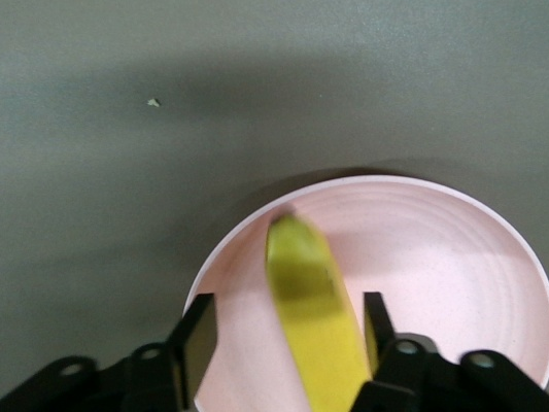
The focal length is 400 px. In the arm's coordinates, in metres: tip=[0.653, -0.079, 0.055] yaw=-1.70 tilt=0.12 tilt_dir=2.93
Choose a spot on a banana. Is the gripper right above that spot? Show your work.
Banana: pixel (315, 313)
Where the gripper would land: (292, 285)
Gap right in the image ~ 0.011 m
Gap up in the image ~ -0.014 m
Image right, in the arm's axes = (cos(yaw), sin(yaw)) = (cos(-1.70), sin(-1.70)) = (-0.129, -0.992)
Image up, in the arm's axes = (-sin(yaw), cos(yaw)) = (0.992, -0.129)
Move = gap right * image right + gap up * image up = 0.011 * (-0.129, -0.992) + (-0.014) * (0.992, -0.129) = (-0.015, -0.009) m
Goal = tip + move = (0.653, -0.079) + (-0.015, -0.009) = (0.638, -0.088) m
Length of the move = sqrt((-0.015)**2 + (-0.009)**2) = 0.017 m
Lined up (within 0.02 m)? 0.017 < 0.02, so yes
